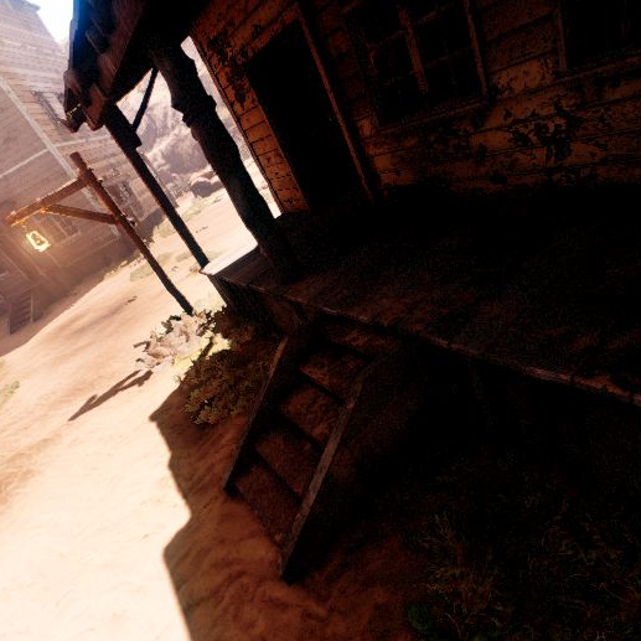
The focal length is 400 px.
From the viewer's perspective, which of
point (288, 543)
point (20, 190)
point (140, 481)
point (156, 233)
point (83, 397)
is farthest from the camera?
point (156, 233)

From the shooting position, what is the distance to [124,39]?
3.19 metres

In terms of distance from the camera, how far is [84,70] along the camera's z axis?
160 inches

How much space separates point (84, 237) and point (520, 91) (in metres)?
19.5

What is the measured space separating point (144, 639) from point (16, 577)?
7.45ft

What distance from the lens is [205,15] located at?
19.1 feet

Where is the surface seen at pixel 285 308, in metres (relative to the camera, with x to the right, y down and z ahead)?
(-0.42, -0.13, 4.89)

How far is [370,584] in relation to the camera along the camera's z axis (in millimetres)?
2483

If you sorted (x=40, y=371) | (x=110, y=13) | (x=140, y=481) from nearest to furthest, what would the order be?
1. (x=110, y=13)
2. (x=140, y=481)
3. (x=40, y=371)

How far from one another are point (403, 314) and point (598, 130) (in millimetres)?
1958

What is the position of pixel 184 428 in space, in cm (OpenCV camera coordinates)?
(-174, 140, 503)

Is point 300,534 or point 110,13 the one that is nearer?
point 300,534

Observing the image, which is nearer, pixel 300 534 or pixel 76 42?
pixel 300 534

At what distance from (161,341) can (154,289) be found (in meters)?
5.82

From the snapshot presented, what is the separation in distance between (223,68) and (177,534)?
6.39 meters

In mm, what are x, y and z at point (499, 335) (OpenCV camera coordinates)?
(1080, 100, 2373)

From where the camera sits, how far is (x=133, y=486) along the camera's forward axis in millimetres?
4499

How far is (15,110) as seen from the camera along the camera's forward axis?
16.0 meters

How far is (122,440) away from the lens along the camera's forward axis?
17.9ft

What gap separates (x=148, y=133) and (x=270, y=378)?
4352 centimetres

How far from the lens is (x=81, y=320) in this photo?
41.8 feet

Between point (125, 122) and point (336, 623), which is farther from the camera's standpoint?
point (125, 122)

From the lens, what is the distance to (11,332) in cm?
1619
